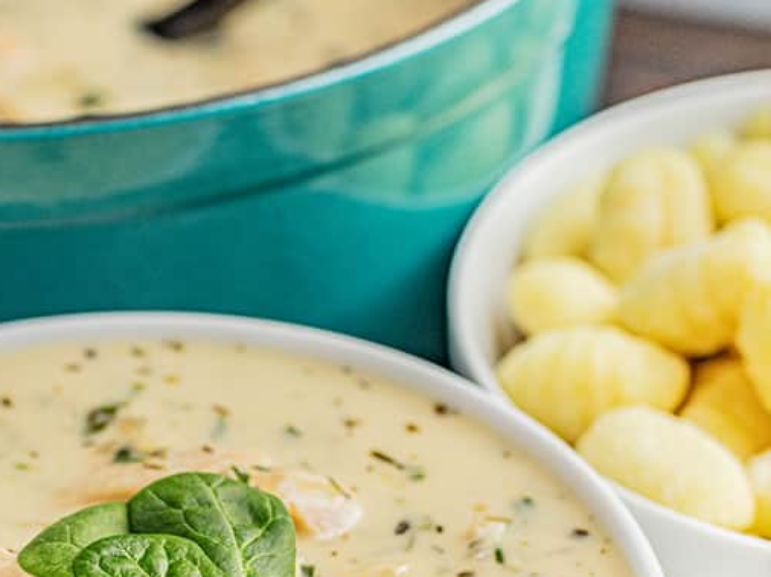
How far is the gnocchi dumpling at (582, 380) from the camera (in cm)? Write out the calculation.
Opposite edges: (517, 407), (675, 355)
Physical size ≈ 2.9 cm
Size in the image = √((675 − 517)² + (407 − 355)²) = 166 px
Focal length ≈ 4050 px
Depth = focal length × physical size / size in the image = 4050 × 2.9 / 166 = 70.8 cm
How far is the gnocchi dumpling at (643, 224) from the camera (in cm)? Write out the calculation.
Opposite edges: (588, 248), (706, 181)
Physical size ≈ 2.5 cm
Size in the image = √((706 − 588)² + (248 − 181)²) = 136 px
Depth = focal length × physical size / size in the image = 4050 × 2.5 / 136 = 74.4 cm
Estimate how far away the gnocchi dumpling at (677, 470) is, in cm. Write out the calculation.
Opposite edges: (582, 436), (756, 515)
Physical size ≈ 3.3 cm
Size in the image = √((756 − 582)² + (515 − 436)²) = 191 px
Depth = focal length × physical size / size in the image = 4050 × 3.3 / 191 = 70.0 cm
